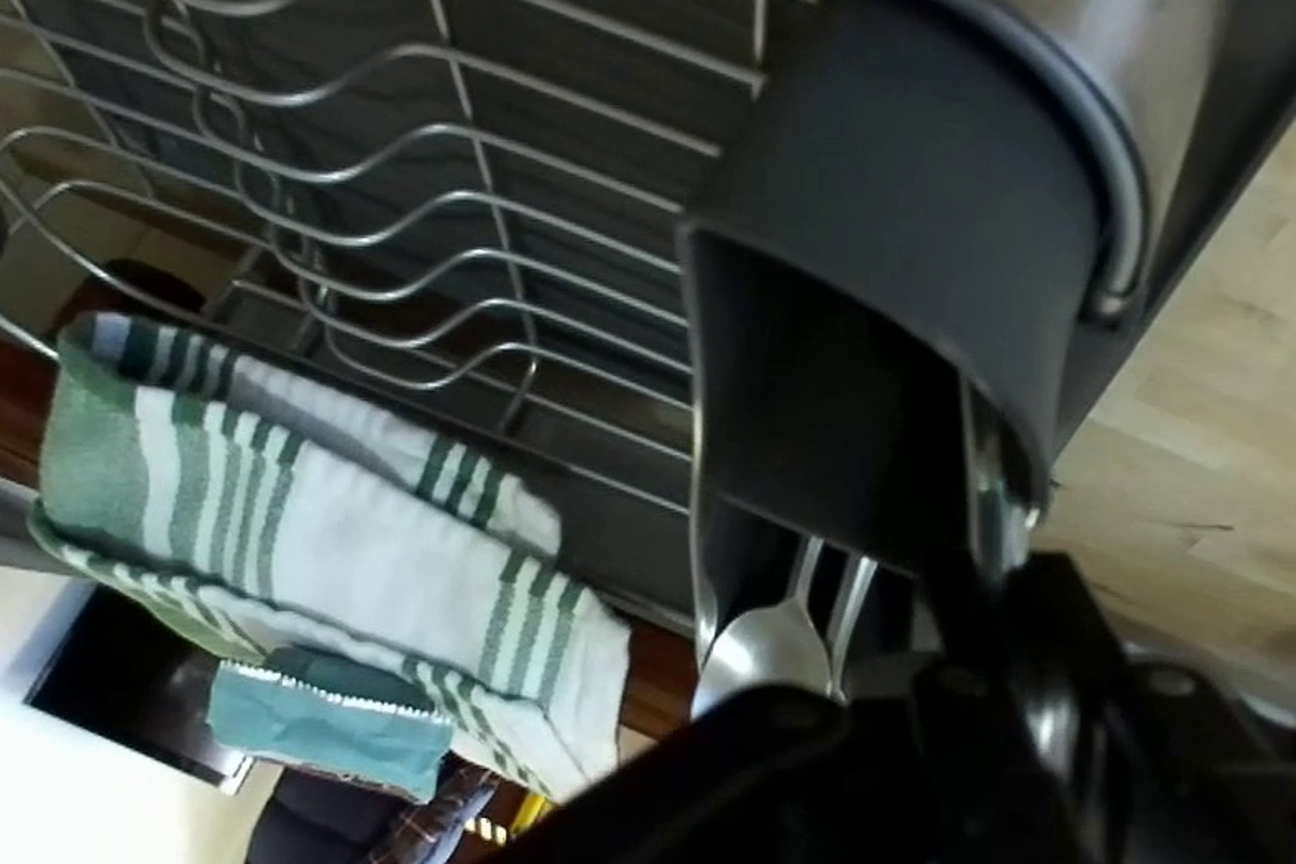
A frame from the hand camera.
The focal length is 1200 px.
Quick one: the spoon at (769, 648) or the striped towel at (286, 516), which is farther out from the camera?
The striped towel.

